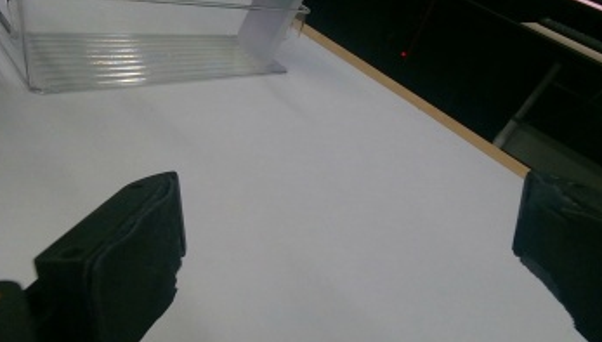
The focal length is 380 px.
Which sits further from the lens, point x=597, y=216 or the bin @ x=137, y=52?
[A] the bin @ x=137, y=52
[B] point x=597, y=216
[A]
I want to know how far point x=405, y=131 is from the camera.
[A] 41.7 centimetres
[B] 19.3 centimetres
[A]
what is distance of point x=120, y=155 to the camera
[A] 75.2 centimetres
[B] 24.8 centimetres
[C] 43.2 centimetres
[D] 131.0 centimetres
[B]
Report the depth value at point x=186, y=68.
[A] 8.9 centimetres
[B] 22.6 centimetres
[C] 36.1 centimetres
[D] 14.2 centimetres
[C]
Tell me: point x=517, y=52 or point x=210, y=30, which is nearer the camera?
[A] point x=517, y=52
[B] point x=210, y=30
[B]
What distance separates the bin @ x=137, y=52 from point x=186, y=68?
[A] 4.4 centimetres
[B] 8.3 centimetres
[A]
